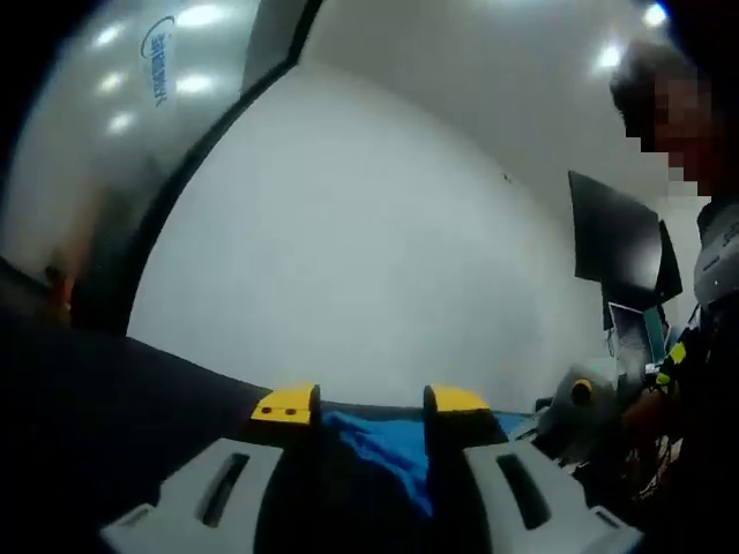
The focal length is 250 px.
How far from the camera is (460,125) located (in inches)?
55.47

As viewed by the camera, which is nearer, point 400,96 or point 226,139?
point 226,139

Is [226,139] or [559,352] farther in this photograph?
[559,352]

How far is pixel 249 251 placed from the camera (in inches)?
26.45

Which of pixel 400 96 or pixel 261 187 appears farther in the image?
pixel 400 96

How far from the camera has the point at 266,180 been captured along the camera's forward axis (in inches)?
29.57

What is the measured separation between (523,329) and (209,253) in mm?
1481

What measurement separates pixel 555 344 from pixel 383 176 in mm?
1575

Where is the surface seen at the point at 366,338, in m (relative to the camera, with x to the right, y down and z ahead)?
(-0.023, 0.197, 0.763)

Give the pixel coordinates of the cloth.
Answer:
(387, 444)

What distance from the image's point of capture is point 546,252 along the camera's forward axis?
1.552 m

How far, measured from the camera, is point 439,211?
1080 mm

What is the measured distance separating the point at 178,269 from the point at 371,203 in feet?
2.375

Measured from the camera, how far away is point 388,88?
1.245m

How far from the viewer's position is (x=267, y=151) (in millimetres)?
780

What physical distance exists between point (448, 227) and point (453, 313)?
39.6cm

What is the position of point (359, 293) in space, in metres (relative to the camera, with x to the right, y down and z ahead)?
(-0.046, 0.055, 0.796)

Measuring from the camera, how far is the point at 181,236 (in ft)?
1.883
